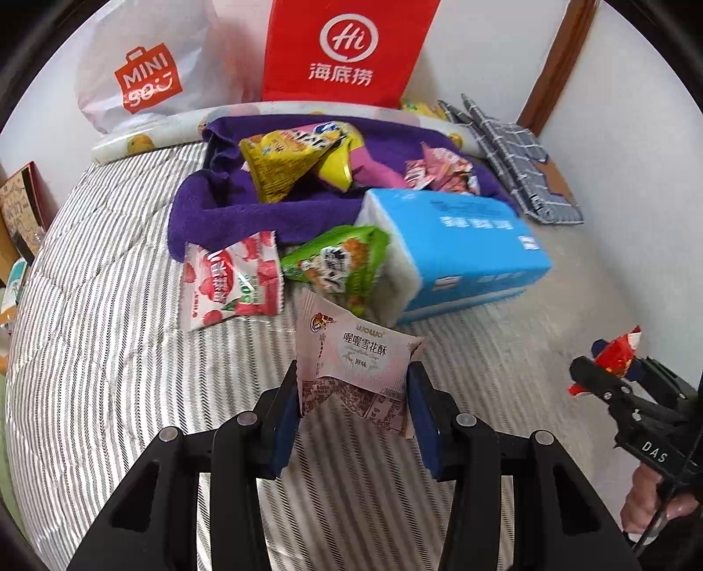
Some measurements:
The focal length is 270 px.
> Depth reading at the spot at pixel column 147, row 209 (centimeters)? Round it. Number only.
20
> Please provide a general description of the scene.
The scene shows a surface covered with striped fabric, on which several colourful wrapped snacks, a purple cloth and a blue and white box are arranged. A red bag and a white plastic bag stand at the back. Black gripper jaws reach in from the front, and another black gripper and part of a hand are visible on the right.
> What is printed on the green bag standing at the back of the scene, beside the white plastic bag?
The bag beside the white plastic bag is red rather than green, and it is printed with "Hi" in a circle above the characters 海底捞.
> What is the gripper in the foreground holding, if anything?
A pale pink wrapped snack packet.
> Can you see whether the spot at pixel column 323, row 142 or the spot at pixel column 189, row 96 is farther from the camera?
spot at pixel column 189, row 96
> Who is nearer to the camera, the purple towel near column 211, row 215 or the pale pink snack packet near column 356, row 365?
pale pink snack packet
